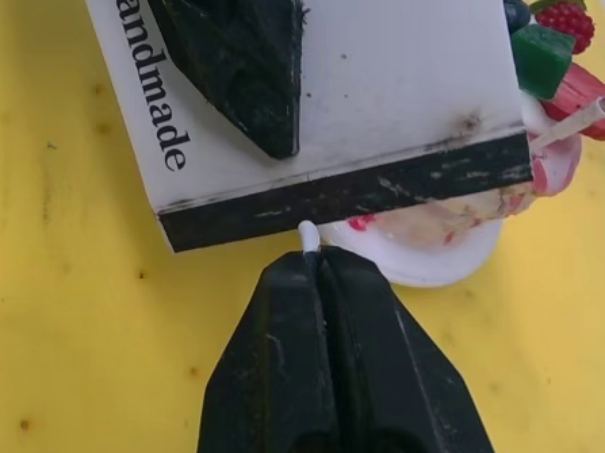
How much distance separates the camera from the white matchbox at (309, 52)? 0.106 m
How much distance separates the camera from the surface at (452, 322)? 0.226 m
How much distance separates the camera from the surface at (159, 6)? 0.103 m
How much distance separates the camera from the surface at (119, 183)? 0.166 m
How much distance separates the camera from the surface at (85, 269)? 0.153 m
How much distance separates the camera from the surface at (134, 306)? 0.157 m
